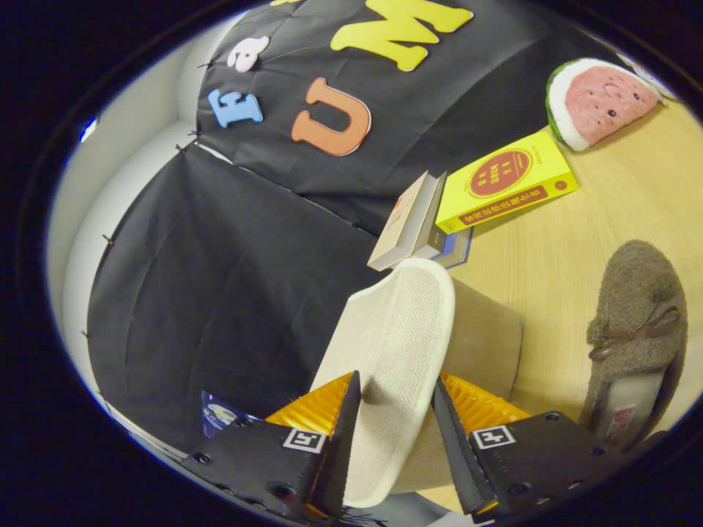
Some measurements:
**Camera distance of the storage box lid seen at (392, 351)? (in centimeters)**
I'd say 13.1 centimeters.

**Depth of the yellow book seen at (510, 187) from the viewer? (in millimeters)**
Close to 281 millimeters.

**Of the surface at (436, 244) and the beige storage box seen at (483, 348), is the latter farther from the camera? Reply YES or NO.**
NO.

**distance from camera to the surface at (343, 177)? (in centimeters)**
That's 87.2 centimeters.

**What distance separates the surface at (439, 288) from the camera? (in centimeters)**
It's 12.9 centimeters away.

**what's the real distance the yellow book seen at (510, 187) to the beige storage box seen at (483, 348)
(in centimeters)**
~28.5 centimeters

